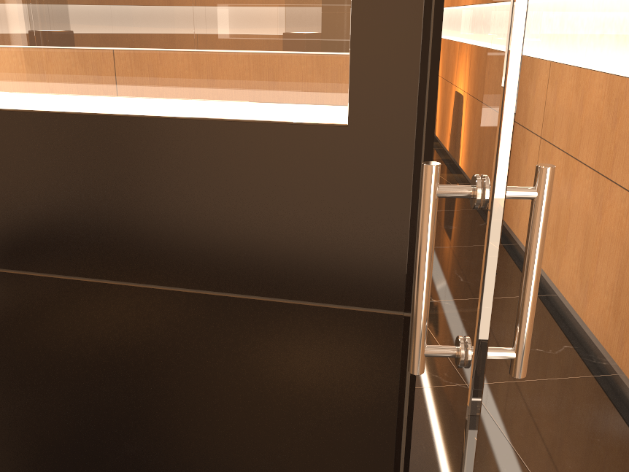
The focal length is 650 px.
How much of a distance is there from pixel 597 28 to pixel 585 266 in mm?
1321

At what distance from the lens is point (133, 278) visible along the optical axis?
1985 millimetres

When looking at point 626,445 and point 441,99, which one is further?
point 626,445

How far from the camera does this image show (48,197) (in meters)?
1.97

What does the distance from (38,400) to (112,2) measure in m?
1.36

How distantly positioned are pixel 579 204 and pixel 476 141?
3.18 m

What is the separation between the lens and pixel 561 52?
13.8 ft

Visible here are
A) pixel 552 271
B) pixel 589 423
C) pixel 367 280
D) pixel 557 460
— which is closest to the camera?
pixel 367 280

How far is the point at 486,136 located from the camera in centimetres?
84

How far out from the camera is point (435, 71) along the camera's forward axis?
52.0 inches

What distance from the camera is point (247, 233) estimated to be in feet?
6.07

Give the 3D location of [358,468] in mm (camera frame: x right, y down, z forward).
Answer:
(139, 731, 2015)

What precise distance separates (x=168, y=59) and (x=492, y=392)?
7.39ft

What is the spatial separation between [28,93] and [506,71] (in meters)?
1.55

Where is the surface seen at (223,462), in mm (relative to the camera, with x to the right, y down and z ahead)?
(-302, 752, 2130)

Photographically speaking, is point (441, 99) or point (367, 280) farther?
point (367, 280)

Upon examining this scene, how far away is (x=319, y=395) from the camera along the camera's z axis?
196cm

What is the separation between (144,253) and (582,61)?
3.01 metres

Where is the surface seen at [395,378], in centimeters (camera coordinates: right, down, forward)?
(24, 42, 189)

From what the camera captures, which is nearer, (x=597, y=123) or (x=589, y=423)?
(x=589, y=423)

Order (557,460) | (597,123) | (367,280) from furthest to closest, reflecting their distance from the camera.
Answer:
1. (597,123)
2. (557,460)
3. (367,280)

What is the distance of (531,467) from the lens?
2.61 meters

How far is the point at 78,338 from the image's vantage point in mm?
2108
